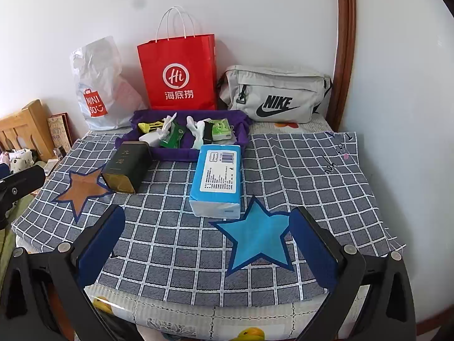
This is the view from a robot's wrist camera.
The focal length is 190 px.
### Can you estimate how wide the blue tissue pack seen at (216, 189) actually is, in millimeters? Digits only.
87

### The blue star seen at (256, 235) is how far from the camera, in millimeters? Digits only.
309

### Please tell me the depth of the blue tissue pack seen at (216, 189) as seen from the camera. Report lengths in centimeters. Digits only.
34

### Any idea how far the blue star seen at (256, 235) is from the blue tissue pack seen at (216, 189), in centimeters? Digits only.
11

